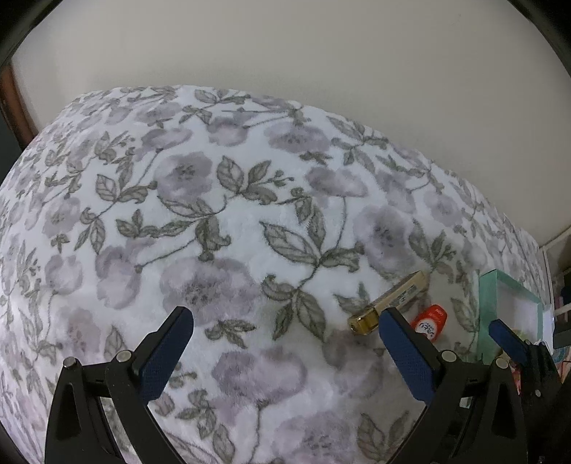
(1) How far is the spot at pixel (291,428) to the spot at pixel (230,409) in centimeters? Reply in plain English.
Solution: Around 4.7 cm.
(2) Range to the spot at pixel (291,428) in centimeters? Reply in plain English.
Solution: Looks like 11.4 cm.
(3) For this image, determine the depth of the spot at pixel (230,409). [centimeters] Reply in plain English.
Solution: That's 11.6 cm.
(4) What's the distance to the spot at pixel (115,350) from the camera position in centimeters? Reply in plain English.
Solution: I'd estimate 11.7 cm.
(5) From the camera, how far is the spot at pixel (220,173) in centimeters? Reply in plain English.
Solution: 20.8 cm, roughly.
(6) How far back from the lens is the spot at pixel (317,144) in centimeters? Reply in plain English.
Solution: Its depth is about 25.0 cm.
